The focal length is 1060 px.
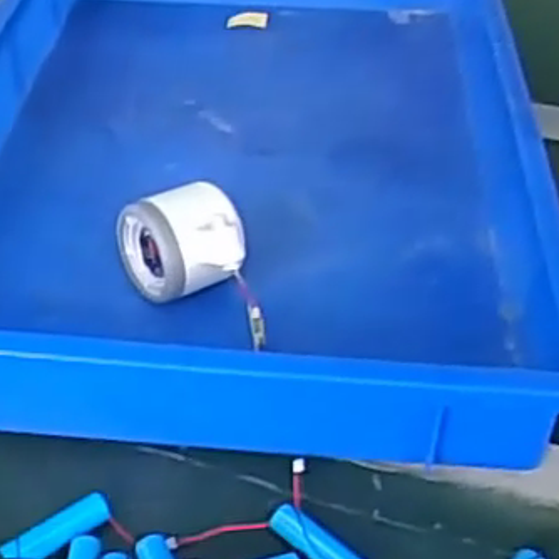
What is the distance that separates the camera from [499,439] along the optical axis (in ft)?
1.690

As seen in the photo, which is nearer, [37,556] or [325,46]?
[37,556]

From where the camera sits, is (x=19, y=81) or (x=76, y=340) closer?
(x=76, y=340)

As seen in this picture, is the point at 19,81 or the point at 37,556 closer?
the point at 37,556

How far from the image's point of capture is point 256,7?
90.0cm

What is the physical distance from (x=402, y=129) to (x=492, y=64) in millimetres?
75

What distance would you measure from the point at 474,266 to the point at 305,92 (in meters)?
0.218

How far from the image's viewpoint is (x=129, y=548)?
0.479m

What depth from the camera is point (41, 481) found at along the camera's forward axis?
51.3 cm

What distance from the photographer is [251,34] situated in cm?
86.5

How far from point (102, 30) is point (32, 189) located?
238 millimetres

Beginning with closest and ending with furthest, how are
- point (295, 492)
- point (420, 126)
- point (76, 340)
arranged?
1. point (295, 492)
2. point (76, 340)
3. point (420, 126)

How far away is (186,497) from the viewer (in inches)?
19.92

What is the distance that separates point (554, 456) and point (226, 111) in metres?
0.364

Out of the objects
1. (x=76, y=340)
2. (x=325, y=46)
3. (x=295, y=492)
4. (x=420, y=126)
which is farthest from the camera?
(x=325, y=46)

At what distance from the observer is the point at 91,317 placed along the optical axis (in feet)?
1.960

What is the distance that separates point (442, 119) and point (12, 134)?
30.2cm

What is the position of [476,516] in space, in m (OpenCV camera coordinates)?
(0.094, 0.113, 0.519)

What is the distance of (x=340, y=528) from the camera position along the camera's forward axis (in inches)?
19.93

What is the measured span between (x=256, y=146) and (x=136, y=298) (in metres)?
0.185

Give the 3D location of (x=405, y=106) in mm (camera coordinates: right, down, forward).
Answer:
(90, -124, 757)

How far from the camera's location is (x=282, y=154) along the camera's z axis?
0.741 metres

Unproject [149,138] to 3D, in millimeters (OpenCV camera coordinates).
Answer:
(-93, -101, 750)
